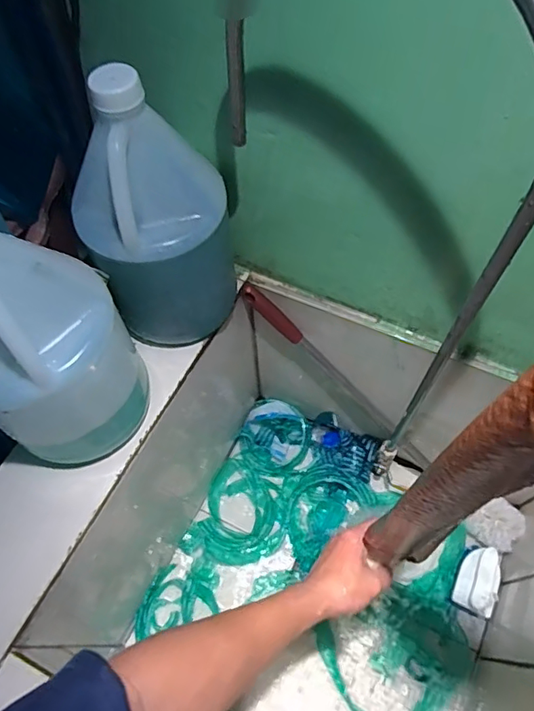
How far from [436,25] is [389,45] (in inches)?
1.37

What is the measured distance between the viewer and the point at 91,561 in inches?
31.18

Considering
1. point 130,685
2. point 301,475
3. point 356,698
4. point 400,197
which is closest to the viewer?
point 130,685

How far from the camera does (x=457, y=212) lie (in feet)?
1.492

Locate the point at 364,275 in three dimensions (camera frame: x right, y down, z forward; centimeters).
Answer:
(11.3, -9.2, 58.0)

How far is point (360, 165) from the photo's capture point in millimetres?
465

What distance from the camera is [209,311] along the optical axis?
22.01 inches

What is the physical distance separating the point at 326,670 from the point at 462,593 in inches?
9.28

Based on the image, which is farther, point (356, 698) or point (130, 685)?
point (356, 698)

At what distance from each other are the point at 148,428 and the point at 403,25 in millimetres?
443

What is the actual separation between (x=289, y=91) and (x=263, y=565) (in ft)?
2.282

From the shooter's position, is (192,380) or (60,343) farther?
(192,380)

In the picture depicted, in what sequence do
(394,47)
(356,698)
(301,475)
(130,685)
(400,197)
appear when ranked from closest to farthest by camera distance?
(130,685), (394,47), (400,197), (356,698), (301,475)

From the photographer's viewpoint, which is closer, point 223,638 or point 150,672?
point 150,672

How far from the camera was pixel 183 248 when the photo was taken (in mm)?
472

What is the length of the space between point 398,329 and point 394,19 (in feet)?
1.108

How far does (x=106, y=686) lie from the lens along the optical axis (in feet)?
0.959

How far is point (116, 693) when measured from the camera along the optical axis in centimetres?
29.8

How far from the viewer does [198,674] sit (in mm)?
379

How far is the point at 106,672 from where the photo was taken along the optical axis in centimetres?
30.0

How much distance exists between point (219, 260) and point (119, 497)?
501mm

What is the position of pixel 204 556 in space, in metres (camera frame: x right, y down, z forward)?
(-0.101, 0.328, 0.822)

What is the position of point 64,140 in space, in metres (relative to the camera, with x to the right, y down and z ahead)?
(-0.234, -0.249, 0.583)
